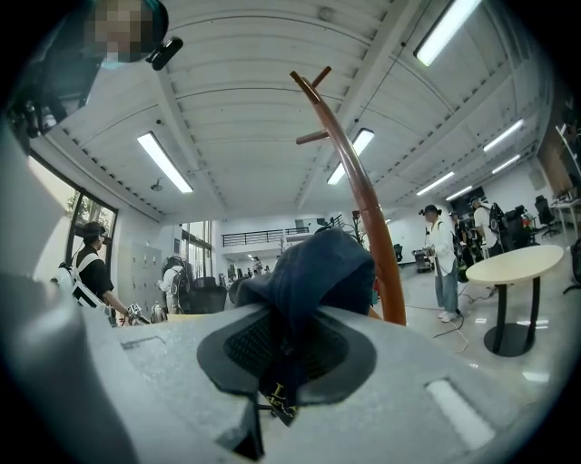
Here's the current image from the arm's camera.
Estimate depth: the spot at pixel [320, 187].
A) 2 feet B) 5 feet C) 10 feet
C
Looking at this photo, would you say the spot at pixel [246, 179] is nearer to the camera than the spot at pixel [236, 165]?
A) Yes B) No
B
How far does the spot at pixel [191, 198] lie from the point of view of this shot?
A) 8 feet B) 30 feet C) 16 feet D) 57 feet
A
